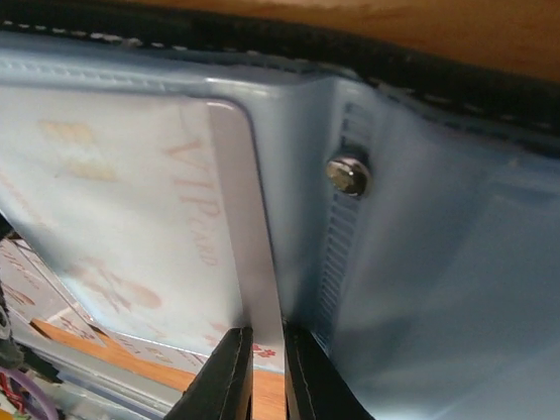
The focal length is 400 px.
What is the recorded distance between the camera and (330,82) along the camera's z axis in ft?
0.138

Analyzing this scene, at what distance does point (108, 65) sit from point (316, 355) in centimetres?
6.0

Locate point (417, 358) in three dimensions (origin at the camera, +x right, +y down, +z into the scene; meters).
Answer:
(0.028, 0.031, 0.082)

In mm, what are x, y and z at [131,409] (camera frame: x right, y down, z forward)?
(-124, 167, 327)

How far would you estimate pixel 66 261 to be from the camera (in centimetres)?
8.7

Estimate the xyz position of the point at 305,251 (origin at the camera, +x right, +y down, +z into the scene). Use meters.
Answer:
(0.004, 0.007, 0.064)

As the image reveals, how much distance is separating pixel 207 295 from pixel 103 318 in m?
0.048

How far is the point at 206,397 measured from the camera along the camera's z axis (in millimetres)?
61

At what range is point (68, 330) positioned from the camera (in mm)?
214

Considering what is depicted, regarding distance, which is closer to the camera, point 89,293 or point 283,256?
point 283,256

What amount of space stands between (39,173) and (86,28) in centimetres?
2.8

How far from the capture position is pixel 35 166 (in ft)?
0.207

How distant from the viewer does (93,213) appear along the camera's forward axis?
70mm

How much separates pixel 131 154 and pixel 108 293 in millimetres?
54

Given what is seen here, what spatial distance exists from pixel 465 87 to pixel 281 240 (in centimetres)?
3.4

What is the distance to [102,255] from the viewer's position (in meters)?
0.081

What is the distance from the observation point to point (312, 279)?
7.1 centimetres

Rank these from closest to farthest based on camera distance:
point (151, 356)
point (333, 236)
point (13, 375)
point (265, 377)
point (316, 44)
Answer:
point (316, 44), point (333, 236), point (265, 377), point (151, 356), point (13, 375)

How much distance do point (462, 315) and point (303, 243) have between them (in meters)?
0.030

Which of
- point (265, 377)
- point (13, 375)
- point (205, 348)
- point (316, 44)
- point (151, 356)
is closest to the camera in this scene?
point (316, 44)

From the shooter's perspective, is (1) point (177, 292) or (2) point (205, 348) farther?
(2) point (205, 348)

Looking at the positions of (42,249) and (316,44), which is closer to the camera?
(316,44)

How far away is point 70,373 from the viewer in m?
0.326
